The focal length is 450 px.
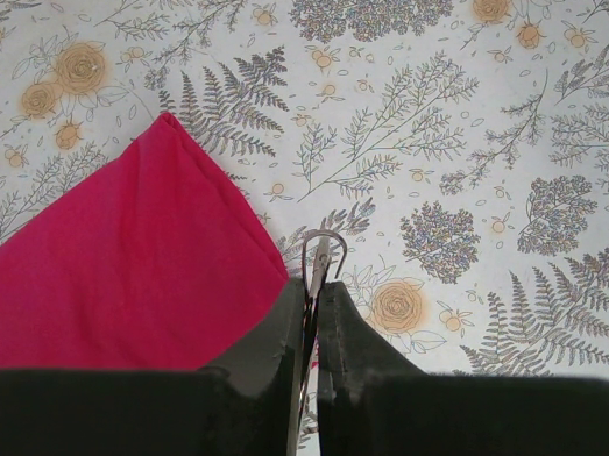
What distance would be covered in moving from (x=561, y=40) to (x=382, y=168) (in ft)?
0.583

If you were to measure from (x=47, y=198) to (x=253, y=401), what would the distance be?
0.375m

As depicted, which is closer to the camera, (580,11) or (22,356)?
(22,356)

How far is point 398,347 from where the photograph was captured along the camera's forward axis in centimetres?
33.2

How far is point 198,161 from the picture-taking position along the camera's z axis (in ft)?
1.111

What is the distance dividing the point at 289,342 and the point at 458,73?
0.323 m

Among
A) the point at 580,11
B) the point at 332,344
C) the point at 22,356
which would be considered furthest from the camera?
the point at 580,11

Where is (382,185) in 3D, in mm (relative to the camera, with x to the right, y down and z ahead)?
(60, -32, 346)

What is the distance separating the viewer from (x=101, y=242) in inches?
13.18

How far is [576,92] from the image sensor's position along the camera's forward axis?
0.345m

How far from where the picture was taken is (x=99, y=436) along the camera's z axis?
31mm

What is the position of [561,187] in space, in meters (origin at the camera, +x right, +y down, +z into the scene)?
(0.197, -0.031, 0.338)

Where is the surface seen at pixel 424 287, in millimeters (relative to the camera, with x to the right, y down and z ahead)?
(90, 45, 336)

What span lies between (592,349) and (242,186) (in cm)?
29.0

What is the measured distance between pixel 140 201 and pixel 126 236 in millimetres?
28

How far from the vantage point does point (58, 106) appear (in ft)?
1.204

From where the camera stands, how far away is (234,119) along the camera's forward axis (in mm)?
358

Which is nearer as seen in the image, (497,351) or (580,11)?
(497,351)

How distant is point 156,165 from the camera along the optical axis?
32.8cm

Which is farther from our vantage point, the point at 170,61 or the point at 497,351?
the point at 170,61

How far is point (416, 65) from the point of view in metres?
0.355

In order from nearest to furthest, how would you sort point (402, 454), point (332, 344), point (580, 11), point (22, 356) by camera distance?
point (402, 454)
point (332, 344)
point (22, 356)
point (580, 11)

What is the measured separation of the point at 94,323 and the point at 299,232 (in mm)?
162
